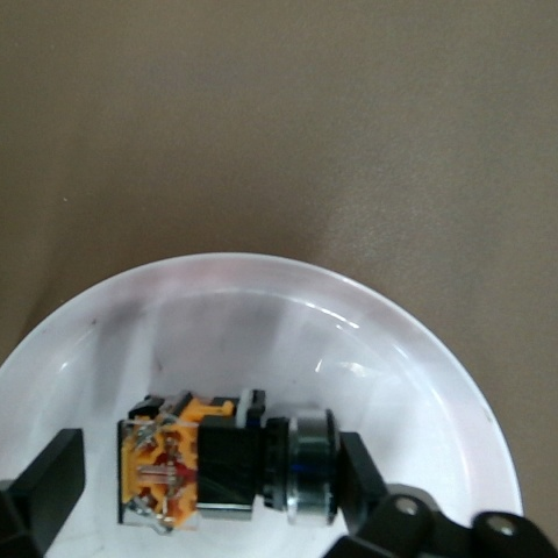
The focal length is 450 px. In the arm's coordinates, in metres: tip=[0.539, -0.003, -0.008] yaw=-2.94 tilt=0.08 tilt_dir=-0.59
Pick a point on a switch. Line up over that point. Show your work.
Switch: pixel (220, 466)
Spot straight below the gripper: (215, 444)
Error right in the picture: about 0.005 m
Error up in the picture: about 0.006 m, ignoring height (the point only appears below the landing spot because of the viewpoint)
Picture right, in the arm's axes = (cos(yaw), sin(yaw)) = (cos(-2.94), sin(-2.94)) = (-0.980, -0.200)
Picture up, in the arm's axes = (-sin(yaw), cos(yaw)) = (0.200, -0.980)
Move = error right * picture right + error up * picture up = 0.005 * (-0.980, -0.200) + 0.006 * (0.200, -0.980) = (-0.004, -0.007) m
Goal = tip + move = (0.539, -0.003) + (-0.004, -0.007) = (0.535, -0.010) m
Distance to move = sqrt((-0.004)^2 + (-0.007)^2) = 0.008 m
Lined up already (within 0.02 m)? 0.008 < 0.02, so yes
